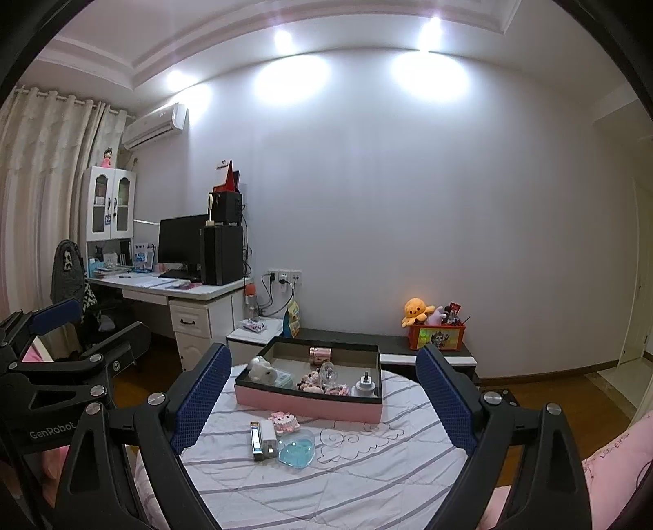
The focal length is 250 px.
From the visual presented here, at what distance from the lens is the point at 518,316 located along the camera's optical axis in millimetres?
1323

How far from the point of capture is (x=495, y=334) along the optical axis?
4.525 feet

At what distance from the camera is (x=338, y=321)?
5.250 feet

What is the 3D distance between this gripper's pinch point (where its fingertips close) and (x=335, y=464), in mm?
282

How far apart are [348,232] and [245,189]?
779 mm

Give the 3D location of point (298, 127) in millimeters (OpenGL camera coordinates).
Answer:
(-154, 1024, -1471)

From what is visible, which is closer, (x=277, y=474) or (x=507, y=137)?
(x=277, y=474)

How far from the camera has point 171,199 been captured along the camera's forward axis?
176.4 centimetres

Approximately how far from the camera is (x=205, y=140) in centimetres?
162.8

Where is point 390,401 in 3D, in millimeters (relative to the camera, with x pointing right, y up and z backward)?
(136, -242, -442)

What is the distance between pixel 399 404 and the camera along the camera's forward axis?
0.432 meters

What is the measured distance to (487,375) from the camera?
1.427m

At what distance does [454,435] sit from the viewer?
69 millimetres

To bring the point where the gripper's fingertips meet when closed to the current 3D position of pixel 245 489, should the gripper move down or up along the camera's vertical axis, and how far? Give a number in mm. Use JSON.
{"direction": "down", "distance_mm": 237}

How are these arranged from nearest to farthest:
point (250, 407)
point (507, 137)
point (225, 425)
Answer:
point (225, 425) → point (250, 407) → point (507, 137)

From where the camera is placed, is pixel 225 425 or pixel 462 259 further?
pixel 462 259

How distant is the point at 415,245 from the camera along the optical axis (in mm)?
1428

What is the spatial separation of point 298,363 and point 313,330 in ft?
3.363

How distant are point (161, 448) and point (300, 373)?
52.9 centimetres

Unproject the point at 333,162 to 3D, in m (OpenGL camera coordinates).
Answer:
(0.074, 0.731, -1.462)

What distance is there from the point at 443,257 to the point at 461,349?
1.846 ft

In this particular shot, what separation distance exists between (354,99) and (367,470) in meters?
1.844

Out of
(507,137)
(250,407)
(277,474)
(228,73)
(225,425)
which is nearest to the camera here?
(277,474)

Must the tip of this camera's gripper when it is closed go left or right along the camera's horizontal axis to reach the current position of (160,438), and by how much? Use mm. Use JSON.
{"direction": "left", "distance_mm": 49}

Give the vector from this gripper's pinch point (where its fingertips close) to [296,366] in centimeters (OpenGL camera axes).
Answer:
(-6.3, -17.5, -45.5)

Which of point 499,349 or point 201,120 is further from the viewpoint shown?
point 201,120

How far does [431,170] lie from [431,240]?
44.4 cm
